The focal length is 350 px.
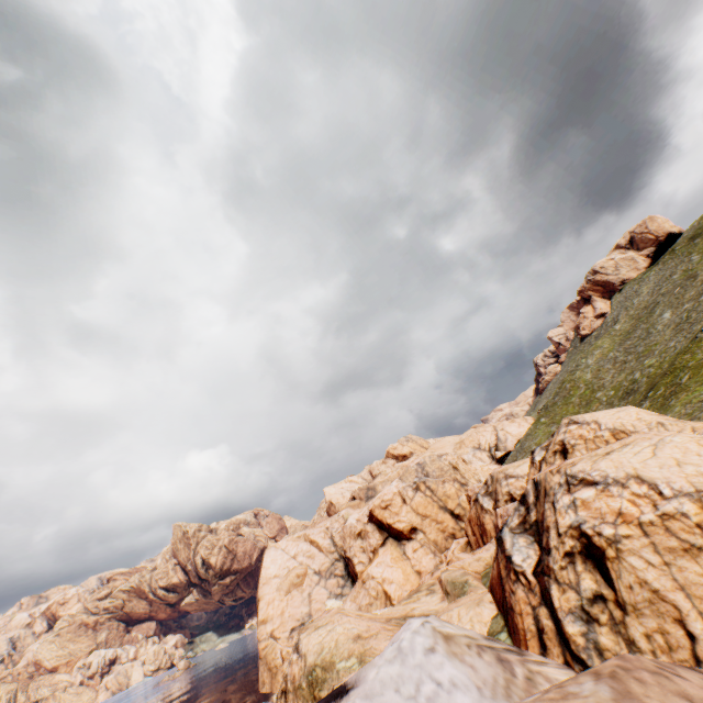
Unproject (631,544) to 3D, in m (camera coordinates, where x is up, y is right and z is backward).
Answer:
(-6.68, 9.69, -12.19)

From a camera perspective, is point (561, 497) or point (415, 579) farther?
point (415, 579)

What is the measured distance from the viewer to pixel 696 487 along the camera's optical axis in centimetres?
1166

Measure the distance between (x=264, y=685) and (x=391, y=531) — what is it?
1166 inches

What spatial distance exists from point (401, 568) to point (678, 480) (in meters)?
53.8

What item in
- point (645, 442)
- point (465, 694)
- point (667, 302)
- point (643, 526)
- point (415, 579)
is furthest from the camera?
point (667, 302)

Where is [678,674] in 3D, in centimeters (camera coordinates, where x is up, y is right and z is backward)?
(-292, 295, -317)

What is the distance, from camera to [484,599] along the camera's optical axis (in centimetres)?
2044

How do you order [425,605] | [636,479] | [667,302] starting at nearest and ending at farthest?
1. [636,479]
2. [425,605]
3. [667,302]

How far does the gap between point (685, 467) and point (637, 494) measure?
1855 millimetres

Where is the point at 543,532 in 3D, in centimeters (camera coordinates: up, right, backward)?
(-798, 847, -1552)

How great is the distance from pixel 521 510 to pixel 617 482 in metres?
6.66

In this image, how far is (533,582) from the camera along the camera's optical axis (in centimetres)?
1497

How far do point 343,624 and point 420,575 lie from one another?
33295mm

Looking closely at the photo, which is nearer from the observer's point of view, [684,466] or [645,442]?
[684,466]

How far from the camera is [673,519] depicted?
37.8ft

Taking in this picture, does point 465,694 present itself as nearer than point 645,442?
Yes

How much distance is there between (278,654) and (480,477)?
4570cm

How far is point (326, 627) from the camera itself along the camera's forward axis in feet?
90.3

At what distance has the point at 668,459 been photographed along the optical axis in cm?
1325

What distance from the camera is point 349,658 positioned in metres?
24.0

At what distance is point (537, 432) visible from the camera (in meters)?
68.4

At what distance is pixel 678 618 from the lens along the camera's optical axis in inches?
421
